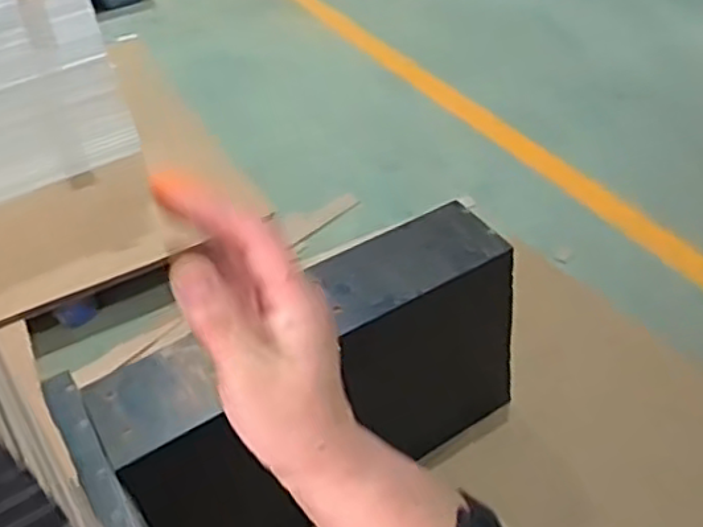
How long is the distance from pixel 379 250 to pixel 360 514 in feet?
2.312

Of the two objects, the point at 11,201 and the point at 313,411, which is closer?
the point at 313,411

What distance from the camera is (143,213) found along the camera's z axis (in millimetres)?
2013

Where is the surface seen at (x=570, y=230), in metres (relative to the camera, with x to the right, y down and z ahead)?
(0.536, -0.080, 1.839)

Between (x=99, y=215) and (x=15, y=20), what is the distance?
1.611 feet

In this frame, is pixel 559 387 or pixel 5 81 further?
pixel 5 81

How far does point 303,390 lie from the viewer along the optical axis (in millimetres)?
329

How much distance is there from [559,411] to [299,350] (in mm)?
982

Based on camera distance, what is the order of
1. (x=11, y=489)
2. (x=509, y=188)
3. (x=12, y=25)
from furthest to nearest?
(x=509, y=188) > (x=12, y=25) > (x=11, y=489)

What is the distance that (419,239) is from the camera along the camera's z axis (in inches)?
41.53

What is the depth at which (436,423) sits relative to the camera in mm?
1326

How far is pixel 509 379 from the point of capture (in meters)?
1.271

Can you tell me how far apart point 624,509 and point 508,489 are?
17.5 cm

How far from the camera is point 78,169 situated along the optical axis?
194.5 centimetres

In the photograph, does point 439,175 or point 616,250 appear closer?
point 616,250

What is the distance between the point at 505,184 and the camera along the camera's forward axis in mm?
1951

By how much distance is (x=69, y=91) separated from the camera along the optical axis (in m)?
1.854

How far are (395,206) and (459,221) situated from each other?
93.6 cm

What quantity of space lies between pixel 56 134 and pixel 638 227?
138.2 cm

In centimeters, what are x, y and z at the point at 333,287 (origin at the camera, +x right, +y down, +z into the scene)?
(-2.1, 3.1, 102.6)

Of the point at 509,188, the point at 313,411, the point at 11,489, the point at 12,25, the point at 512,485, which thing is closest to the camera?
the point at 11,489

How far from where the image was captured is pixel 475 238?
1.074 metres

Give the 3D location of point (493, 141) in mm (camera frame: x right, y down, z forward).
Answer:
(384, -326, 2032)
